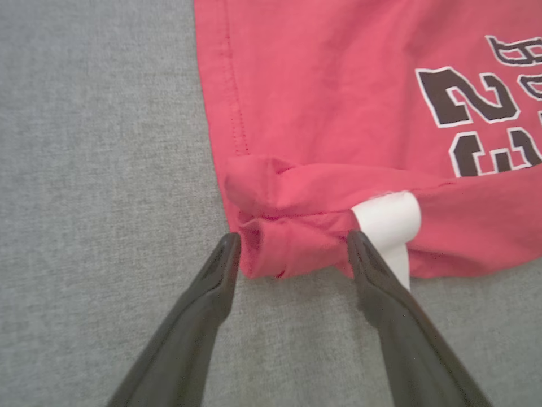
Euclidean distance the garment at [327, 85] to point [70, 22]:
5.4 inches.
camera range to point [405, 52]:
6.6 inches.
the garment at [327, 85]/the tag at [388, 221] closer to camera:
The tag.
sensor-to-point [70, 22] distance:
5.9 inches.
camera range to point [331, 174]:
4.7 inches.
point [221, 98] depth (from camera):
5.6 inches.
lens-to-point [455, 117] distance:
6.5 inches.
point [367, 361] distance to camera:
4.8 inches.
